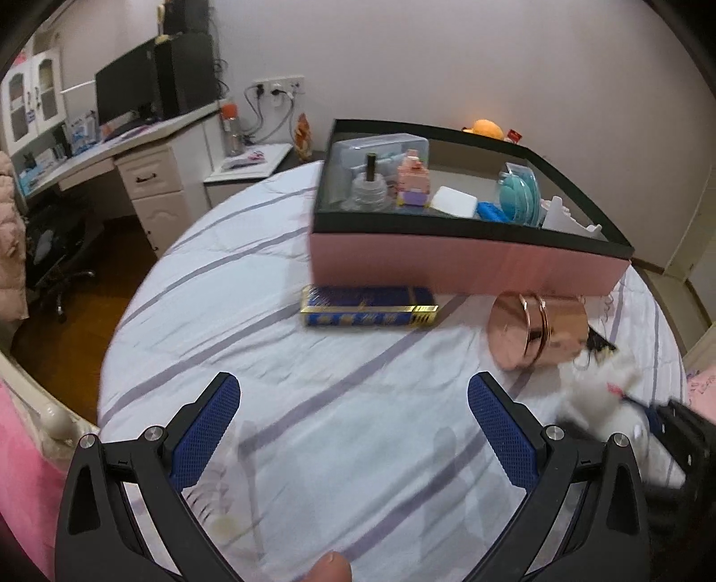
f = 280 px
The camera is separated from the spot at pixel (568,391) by 5 in.
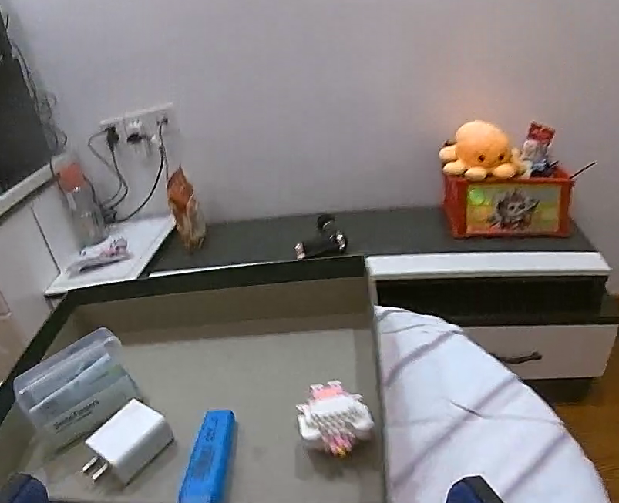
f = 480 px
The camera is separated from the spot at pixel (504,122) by 49 in.
